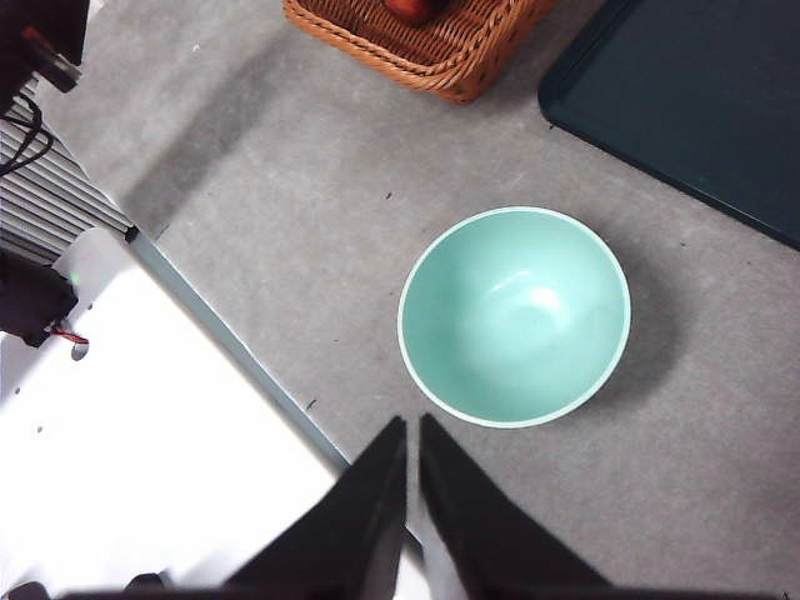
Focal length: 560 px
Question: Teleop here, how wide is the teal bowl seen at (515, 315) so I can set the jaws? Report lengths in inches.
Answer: 4.6

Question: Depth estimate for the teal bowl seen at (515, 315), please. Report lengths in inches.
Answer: 13.4

